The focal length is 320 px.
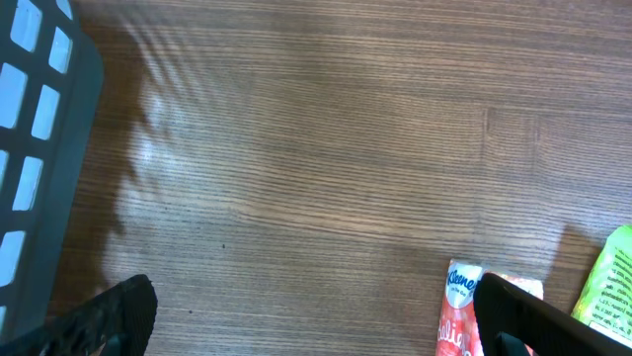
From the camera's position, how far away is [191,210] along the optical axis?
0.21 m

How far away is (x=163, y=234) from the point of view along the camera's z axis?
0.679 feet

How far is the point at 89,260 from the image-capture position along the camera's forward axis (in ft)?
0.67

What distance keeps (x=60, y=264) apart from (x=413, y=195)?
0.23 m

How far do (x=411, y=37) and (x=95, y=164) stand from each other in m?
0.24

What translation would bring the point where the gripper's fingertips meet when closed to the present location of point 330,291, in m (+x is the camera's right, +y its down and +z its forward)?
(0.009, 0.038, 0.109)

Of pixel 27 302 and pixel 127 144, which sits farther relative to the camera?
pixel 127 144

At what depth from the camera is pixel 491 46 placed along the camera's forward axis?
0.23 meters

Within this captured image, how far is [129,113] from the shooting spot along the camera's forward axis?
218 mm

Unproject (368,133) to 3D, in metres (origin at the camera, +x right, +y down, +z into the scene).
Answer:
(0.035, -0.031, 0.219)

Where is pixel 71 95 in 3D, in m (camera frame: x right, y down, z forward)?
(-0.148, -0.050, 0.190)

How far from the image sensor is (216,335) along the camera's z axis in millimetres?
199

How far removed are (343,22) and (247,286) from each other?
194 mm

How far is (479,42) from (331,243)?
0.18m

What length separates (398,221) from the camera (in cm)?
21.1

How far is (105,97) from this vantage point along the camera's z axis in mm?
220

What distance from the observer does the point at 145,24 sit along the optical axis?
0.748ft

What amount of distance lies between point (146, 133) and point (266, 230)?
10.5 cm

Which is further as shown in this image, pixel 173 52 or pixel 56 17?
pixel 173 52

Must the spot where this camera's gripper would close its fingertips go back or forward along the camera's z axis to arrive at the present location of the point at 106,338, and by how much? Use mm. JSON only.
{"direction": "back", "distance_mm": 21}

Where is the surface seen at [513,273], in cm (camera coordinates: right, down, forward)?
(12.7, 6.2, 20.8)

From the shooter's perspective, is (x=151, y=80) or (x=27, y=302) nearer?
(x=27, y=302)

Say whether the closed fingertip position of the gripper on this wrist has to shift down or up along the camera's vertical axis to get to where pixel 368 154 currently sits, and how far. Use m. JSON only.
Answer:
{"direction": "up", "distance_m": 0.050}

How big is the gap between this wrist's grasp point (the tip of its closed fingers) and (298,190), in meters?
0.12

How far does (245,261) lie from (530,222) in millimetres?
191
